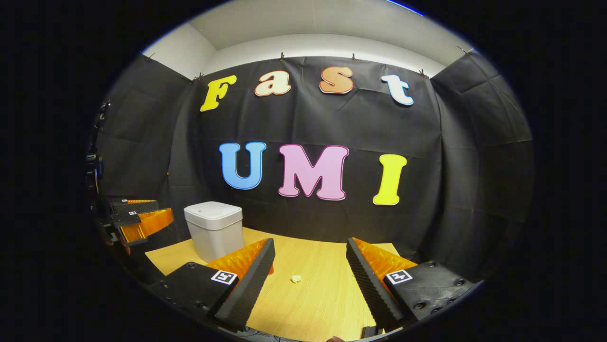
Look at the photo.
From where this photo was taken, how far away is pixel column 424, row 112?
24.4 in
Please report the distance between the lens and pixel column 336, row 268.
21.6 in
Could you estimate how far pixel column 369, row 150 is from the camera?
28.0 in
